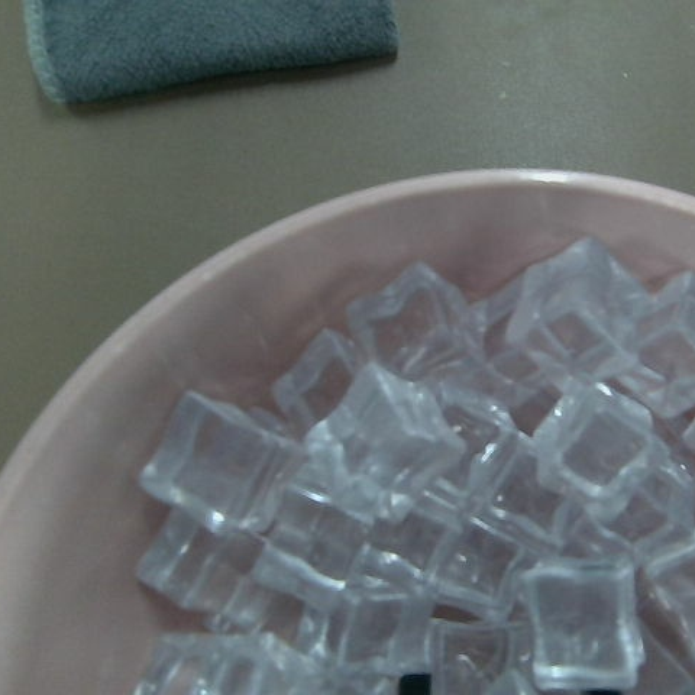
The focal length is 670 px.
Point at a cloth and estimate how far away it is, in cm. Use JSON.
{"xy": [94, 49], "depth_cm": 22.4}
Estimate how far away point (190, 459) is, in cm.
13.9
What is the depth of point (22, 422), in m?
0.210
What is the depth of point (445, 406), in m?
0.150
